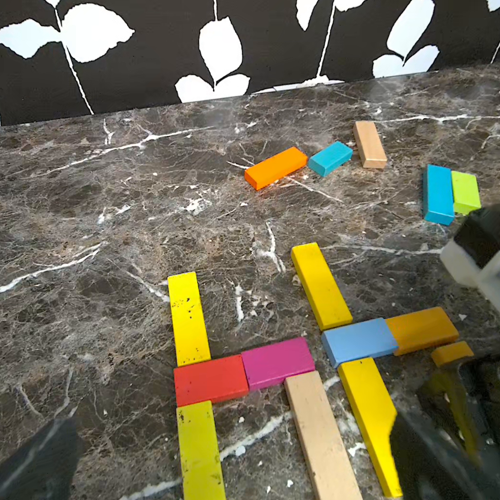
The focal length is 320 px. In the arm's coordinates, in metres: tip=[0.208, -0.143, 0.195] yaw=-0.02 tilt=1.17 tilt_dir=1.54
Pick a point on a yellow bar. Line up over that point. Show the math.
Yellow bar: pixel (200, 467)
Where the gripper would land: (226, 492)
Offset right in the image ≈ -0.018 m
Offset up in the image ≈ 0.014 m
Image right, in the arm's axes = (cos(yaw), sin(yaw)) = (cos(-0.02), sin(-0.02)) = (1.000, -0.020)
Image up, in the arm's axes = (-sin(yaw), cos(yaw)) = (0.020, 1.000)
Move = offset right * image right + offset up * image up = -0.018 * (1.000, -0.020) + 0.014 * (0.020, 1.000) = (-0.018, 0.014) m
New position = tip + move = (0.208, -0.143) + (-0.018, 0.014) = (0.190, -0.129) m
Distance to move = sqrt((-0.018)^2 + 0.014^2) = 0.023 m
Lined up before the move (within 0.02 m)? 0.023 >= 0.02, so no
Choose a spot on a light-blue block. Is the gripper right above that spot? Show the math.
Light-blue block: pixel (361, 340)
Where the gripper would land: (226, 492)
Offset right in the image ≈ 0.122 m
Offset up in the image ≈ 0.103 m
Image right, in the arm's axes = (cos(yaw), sin(yaw)) = (cos(-0.02), sin(-0.02)) = (1.000, -0.020)
Image up, in the arm's axes = (-sin(yaw), cos(yaw)) = (0.020, 1.000)
Move = offset right * image right + offset up * image up = 0.122 * (1.000, -0.020) + 0.103 * (0.020, 1.000) = (0.124, 0.101) m
New position = tip + move = (0.208, -0.143) + (0.124, 0.101) = (0.332, -0.042) m
Distance to move = sqrt(0.124^2 + 0.101^2) = 0.160 m
Lined up (within 0.02 m)? 0.160 >= 0.02, so no
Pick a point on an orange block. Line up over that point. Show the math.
Orange block: pixel (290, 160)
Where the gripper would land: (226, 492)
Offset right in the image ≈ 0.090 m
Offset up in the image ≈ 0.352 m
Image right, in the arm's axes = (cos(yaw), sin(yaw)) = (cos(-0.02), sin(-0.02)) = (1.000, -0.020)
Image up, in the arm's axes = (-sin(yaw), cos(yaw)) = (0.020, 1.000)
Move = offset right * image right + offset up * image up = 0.090 * (1.000, -0.020) + 0.352 * (0.020, 1.000) = (0.097, 0.350) m
New position = tip + move = (0.208, -0.143) + (0.097, 0.350) = (0.305, 0.207) m
Distance to move = sqrt(0.097^2 + 0.350^2) = 0.363 m
Lined up before the move (within 0.02 m)? 0.363 >= 0.02, so no
